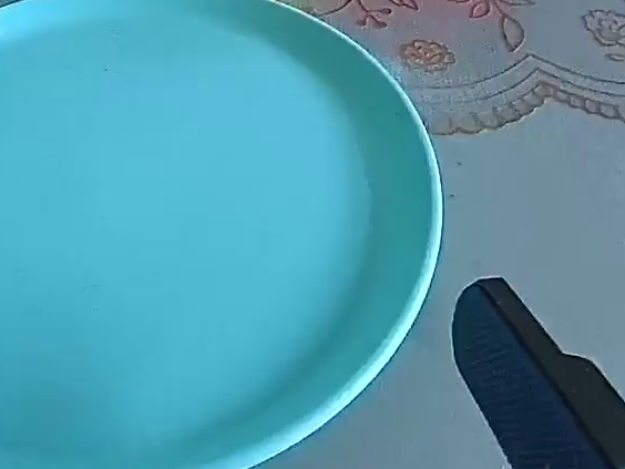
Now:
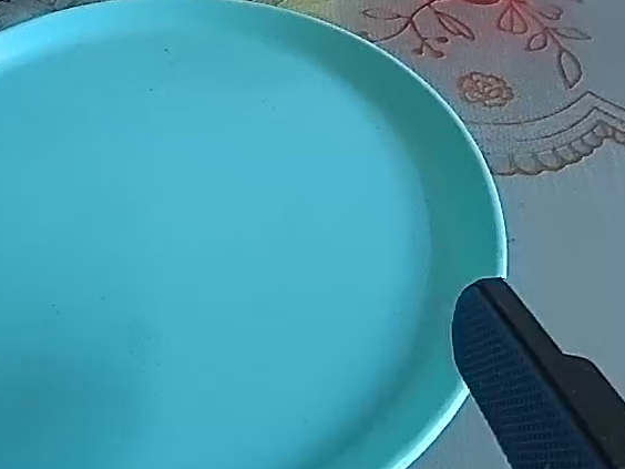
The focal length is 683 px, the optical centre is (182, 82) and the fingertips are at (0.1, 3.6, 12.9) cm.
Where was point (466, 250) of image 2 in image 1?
[405, 205]
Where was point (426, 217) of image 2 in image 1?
[367, 180]
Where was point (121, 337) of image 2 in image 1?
[85, 303]
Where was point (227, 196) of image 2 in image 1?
[180, 166]
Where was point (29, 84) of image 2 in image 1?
out of view
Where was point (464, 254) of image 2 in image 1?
[404, 212]
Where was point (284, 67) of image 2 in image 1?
[236, 46]
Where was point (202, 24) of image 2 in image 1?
[156, 9]
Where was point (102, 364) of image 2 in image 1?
[69, 328]
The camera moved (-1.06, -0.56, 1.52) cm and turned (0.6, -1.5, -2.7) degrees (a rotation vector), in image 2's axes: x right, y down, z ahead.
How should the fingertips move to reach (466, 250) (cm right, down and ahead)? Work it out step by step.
Match in image 1: (405, 205)
Lens distortion: too large to triangulate
Depth by eye ≈ 17.5 cm
Right of the camera ≈ 7.9 cm
Down from the camera ≈ 4.7 cm
From the fingertips = (right, down, depth) - fingertips = (7.9, 4.7, 17.5) - (0.1, 3.6, 12.9) = (7.8, 1.1, 4.6) cm
Between the fingers? no
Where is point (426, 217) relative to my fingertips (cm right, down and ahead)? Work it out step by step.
Match in image 1: (367, 180)
Lens distortion: too large to triangulate
Depth by eye ≈ 19.2 cm
Right of the camera ≈ 7.3 cm
Down from the camera ≈ 4.0 cm
From the fingertips = (right, down, depth) - fingertips = (7.3, 4.0, 19.2) - (0.1, 3.6, 12.9) = (7.2, 0.4, 6.3) cm
Between the fingers? no
